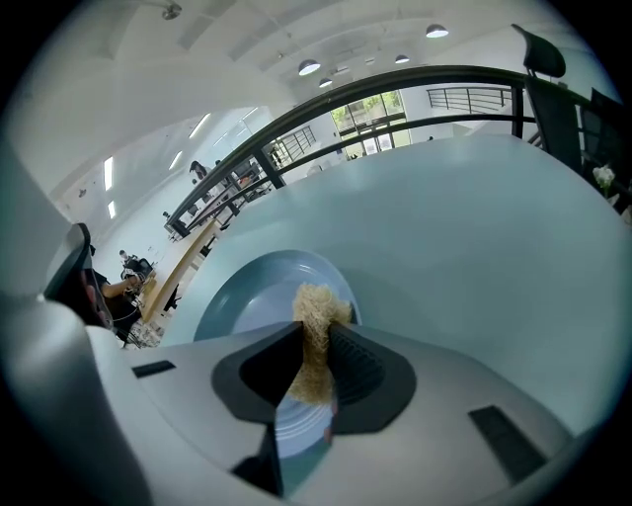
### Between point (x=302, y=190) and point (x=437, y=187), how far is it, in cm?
36.6

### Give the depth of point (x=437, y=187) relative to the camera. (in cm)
20.5

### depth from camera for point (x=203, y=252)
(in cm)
150.3

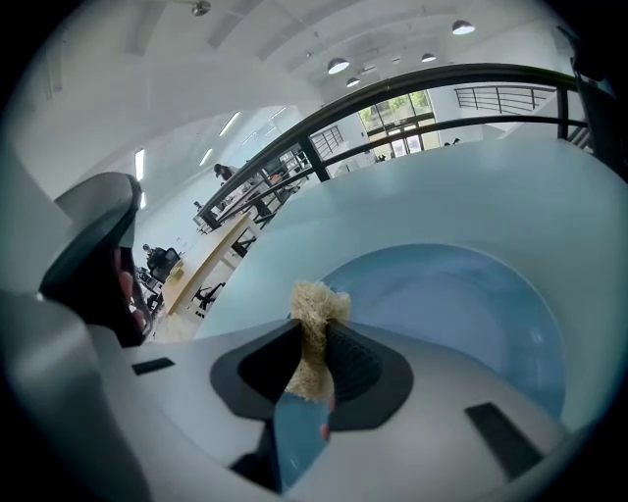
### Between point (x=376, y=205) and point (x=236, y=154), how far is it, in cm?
629.5

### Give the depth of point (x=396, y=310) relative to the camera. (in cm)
12.4

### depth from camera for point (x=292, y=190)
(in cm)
340.2

